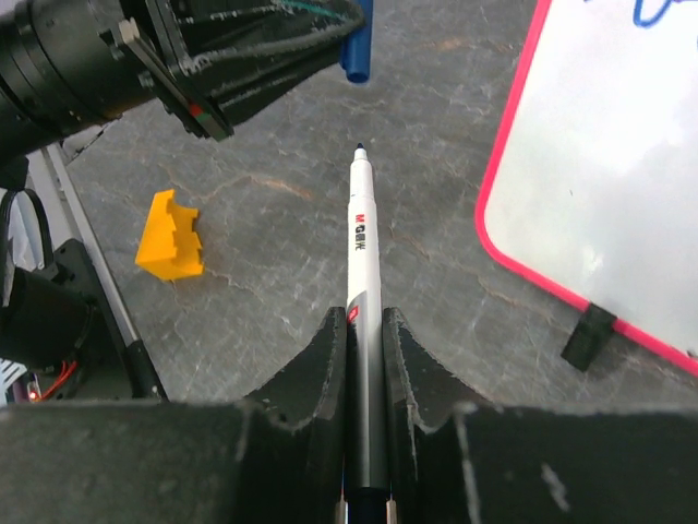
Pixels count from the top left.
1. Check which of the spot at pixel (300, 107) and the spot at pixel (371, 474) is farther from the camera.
The spot at pixel (300, 107)
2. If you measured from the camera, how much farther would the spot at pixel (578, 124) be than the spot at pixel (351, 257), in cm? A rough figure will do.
Roughly 6 centimetres
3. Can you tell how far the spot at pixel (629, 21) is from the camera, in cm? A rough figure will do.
Roughly 18 centimetres
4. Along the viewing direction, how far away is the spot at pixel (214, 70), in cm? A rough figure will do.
Roughly 20 centimetres
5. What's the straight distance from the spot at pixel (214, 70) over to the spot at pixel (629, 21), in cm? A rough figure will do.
Roughly 17 centimetres
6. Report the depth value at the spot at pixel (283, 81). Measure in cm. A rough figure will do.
Roughly 23 centimetres
